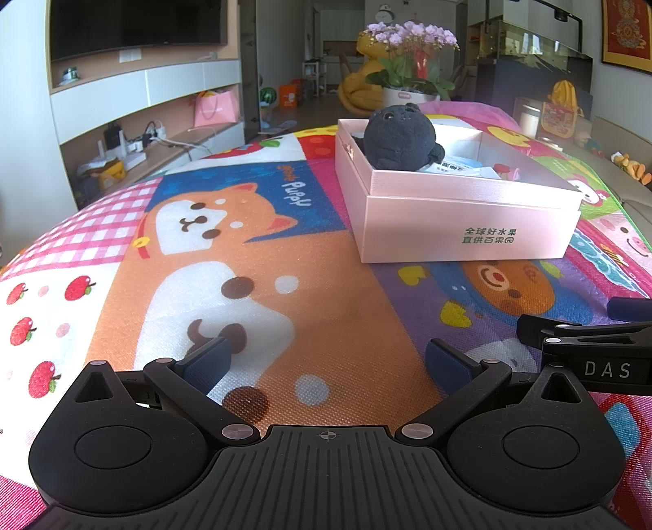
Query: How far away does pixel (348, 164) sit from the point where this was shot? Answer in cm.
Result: approx. 25.9 cm
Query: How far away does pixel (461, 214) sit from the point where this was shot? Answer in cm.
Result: approx. 19.5 cm
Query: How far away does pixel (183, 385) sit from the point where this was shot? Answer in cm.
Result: approx. 7.7 cm
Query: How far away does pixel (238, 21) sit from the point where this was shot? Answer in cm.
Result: approx. 172.3 cm
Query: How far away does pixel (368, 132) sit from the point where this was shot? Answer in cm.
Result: approx. 26.9 cm
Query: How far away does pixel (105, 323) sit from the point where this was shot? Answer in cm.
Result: approx. 16.7 cm
